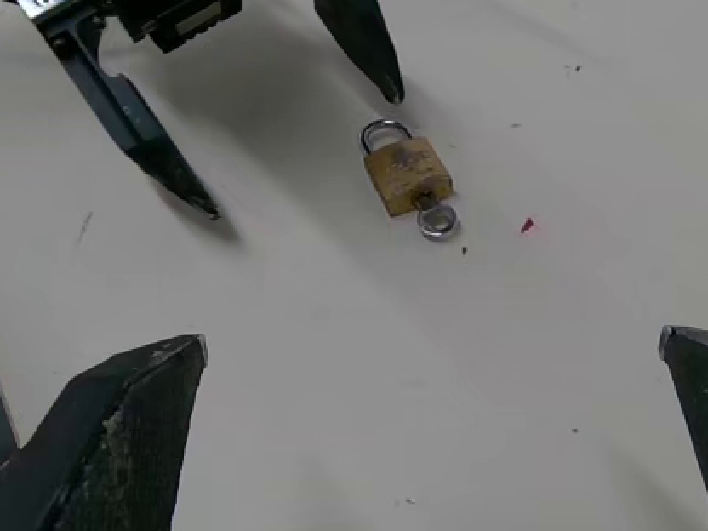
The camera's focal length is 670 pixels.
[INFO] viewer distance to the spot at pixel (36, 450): 6.4 cm
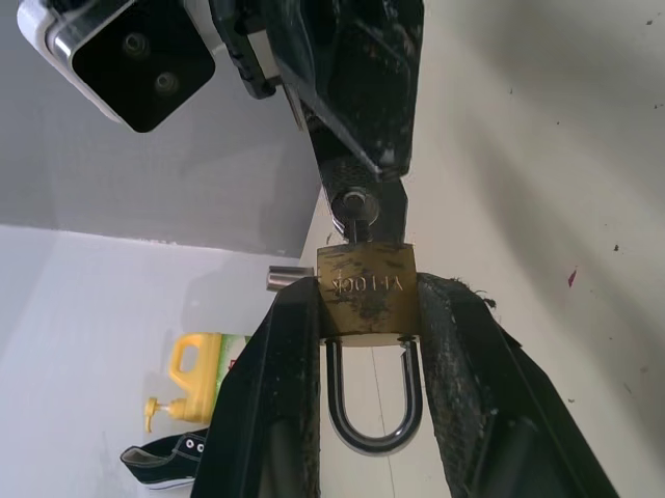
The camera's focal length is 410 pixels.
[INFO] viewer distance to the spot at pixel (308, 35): 6.8 cm
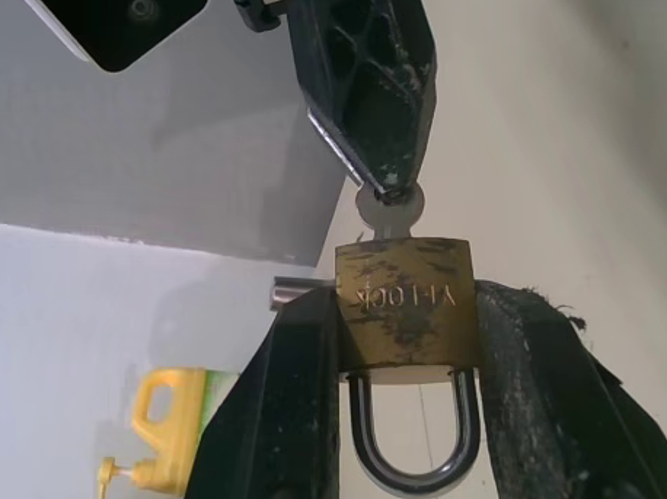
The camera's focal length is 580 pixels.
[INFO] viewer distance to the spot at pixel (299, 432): 6.4 cm
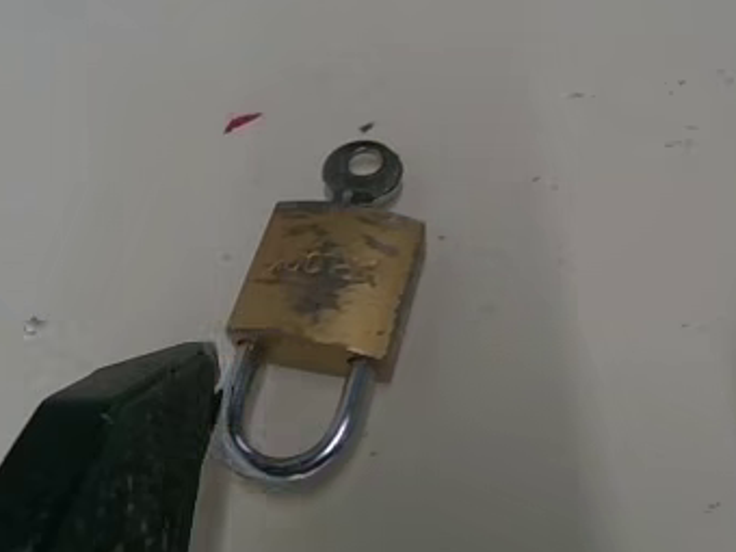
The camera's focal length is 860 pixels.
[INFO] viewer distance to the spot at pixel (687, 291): 12.1 cm
